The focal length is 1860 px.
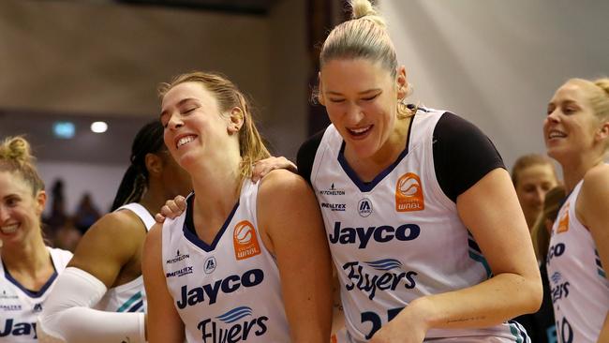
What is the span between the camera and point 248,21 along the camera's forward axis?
1928 cm

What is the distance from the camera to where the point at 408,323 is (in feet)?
13.0

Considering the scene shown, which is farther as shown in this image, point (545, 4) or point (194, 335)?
point (545, 4)

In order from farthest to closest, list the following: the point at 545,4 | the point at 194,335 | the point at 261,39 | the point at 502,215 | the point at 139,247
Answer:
the point at 261,39
the point at 545,4
the point at 139,247
the point at 194,335
the point at 502,215

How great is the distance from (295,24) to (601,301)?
1204 cm

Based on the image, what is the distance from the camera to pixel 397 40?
673 centimetres

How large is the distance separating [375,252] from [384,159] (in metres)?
0.24

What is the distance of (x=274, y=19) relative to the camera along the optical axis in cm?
1919

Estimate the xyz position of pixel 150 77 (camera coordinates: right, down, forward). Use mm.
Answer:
(-1533, -937, 18516)

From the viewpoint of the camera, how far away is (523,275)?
4.16 metres

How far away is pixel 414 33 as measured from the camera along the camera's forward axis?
280 inches

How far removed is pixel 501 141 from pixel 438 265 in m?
3.64

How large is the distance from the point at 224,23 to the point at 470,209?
14.9 meters

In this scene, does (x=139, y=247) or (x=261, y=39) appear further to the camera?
(x=261, y=39)

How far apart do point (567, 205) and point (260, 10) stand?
13.2 metres

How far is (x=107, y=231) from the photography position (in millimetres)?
6371

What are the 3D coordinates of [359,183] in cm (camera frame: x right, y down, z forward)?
(13, 3, 457)

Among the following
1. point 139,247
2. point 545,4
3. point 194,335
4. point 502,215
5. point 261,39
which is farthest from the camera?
point 261,39

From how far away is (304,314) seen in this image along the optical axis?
4684 mm

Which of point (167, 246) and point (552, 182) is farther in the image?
point (552, 182)

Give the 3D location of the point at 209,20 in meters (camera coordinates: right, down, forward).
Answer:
(-0.97, -1.54, 18.89)

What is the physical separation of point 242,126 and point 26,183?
2.49 meters

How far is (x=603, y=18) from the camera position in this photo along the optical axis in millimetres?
8289
